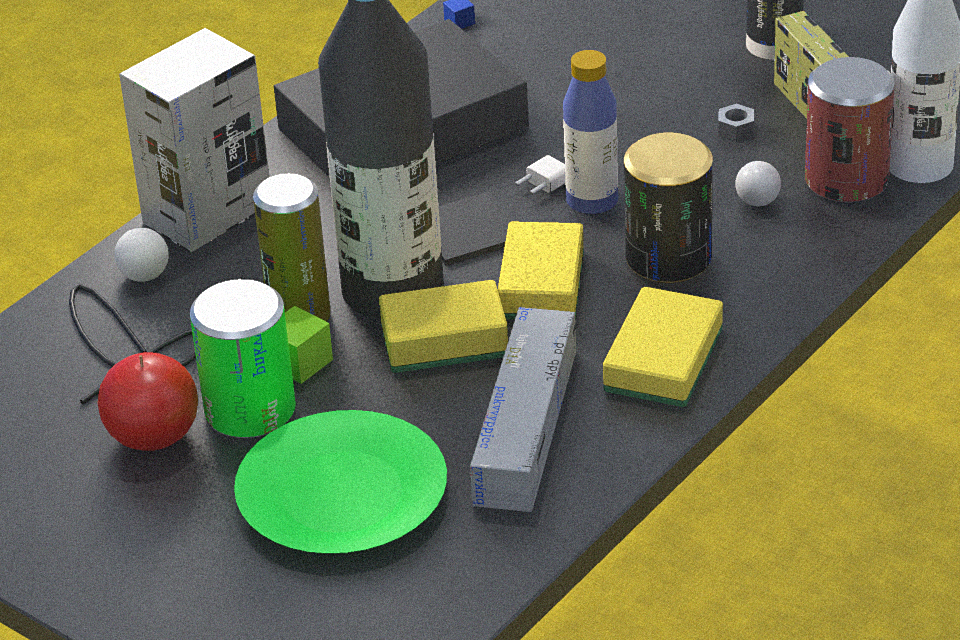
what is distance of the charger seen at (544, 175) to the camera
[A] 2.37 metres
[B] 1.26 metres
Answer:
[A]
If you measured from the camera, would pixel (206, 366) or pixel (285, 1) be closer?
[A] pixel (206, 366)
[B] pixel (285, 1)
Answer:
[A]
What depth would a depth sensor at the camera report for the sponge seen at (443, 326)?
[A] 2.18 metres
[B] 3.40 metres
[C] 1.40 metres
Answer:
[A]
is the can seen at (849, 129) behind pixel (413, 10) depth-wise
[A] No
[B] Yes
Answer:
[A]
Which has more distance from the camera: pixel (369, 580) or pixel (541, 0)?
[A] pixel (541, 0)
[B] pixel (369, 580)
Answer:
[A]
